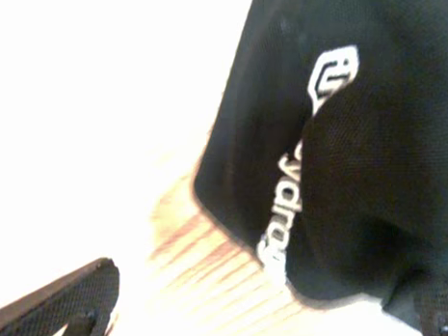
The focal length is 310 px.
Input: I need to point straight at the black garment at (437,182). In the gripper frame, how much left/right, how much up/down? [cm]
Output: It's 5.0 cm right and 2.8 cm up.
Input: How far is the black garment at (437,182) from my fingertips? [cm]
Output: 5.7 cm away.
